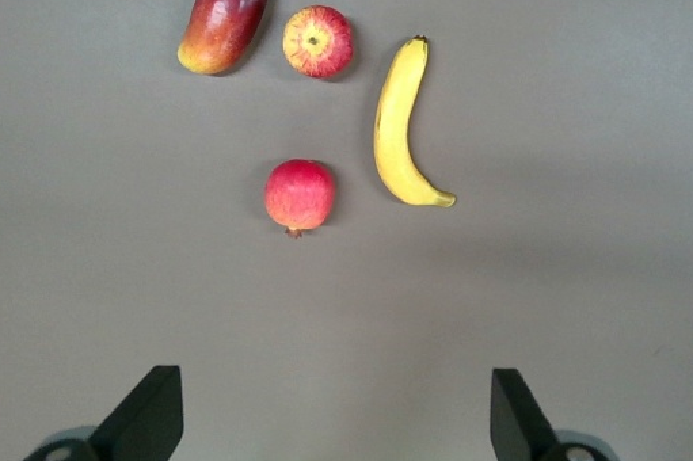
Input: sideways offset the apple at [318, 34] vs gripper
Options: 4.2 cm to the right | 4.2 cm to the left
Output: 4.2 cm to the left
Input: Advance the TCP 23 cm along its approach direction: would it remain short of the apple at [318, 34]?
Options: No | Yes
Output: Yes
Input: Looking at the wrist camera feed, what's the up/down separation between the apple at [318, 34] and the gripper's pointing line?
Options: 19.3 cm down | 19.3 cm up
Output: 19.3 cm up
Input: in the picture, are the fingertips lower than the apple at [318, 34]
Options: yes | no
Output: yes
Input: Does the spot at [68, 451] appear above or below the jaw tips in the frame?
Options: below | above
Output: below
